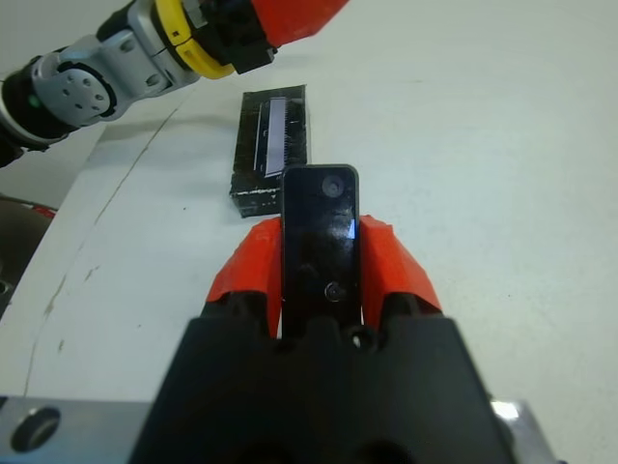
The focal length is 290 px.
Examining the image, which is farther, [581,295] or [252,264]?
[581,295]

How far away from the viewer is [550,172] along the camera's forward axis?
0.693ft

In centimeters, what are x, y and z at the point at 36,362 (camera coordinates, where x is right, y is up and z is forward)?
(-17.5, -6.9, 17.4)

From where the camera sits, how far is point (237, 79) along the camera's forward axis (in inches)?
12.15

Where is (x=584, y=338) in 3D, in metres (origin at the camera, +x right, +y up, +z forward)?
(0.145, -0.048, 0.154)

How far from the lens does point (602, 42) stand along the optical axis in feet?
0.962

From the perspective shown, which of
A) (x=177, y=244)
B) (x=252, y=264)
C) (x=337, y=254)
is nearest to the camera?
(x=252, y=264)

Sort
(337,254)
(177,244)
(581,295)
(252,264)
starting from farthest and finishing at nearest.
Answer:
1. (177,244)
2. (581,295)
3. (337,254)
4. (252,264)

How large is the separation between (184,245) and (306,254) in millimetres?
135

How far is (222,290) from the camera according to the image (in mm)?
75

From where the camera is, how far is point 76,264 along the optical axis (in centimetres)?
20.8

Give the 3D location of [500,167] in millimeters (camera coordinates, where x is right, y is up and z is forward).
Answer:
(138, 63, 218)

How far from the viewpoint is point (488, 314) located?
0.541 ft

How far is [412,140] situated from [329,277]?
18.3cm

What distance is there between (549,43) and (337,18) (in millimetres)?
241

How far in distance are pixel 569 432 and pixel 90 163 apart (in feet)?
1.284

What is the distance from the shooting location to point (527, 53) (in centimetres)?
28.9

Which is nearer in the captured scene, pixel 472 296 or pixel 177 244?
pixel 472 296

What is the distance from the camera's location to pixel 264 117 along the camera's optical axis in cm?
23.0

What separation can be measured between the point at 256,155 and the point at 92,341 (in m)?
0.161

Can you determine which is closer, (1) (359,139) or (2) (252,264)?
(2) (252,264)

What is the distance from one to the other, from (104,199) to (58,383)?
142 millimetres

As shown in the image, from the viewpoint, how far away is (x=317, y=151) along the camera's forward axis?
244 millimetres
